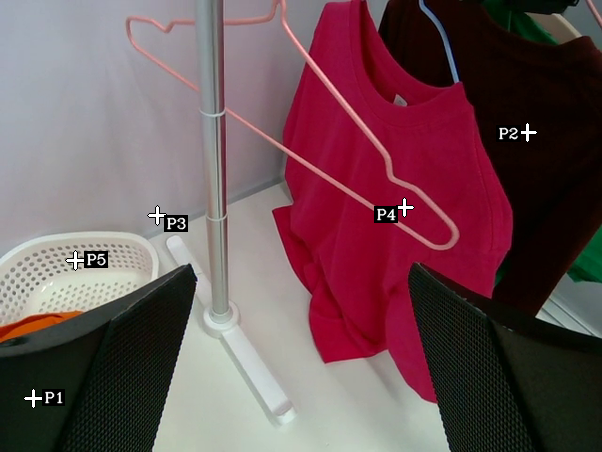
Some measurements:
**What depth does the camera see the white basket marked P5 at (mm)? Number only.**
599

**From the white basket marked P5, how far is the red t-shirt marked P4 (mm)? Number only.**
530

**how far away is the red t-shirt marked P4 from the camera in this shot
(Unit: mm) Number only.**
402

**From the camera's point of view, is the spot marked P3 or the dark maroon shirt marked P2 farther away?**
spot marked P3

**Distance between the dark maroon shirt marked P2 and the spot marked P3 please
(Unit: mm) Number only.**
595

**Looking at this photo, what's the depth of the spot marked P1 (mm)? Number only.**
62

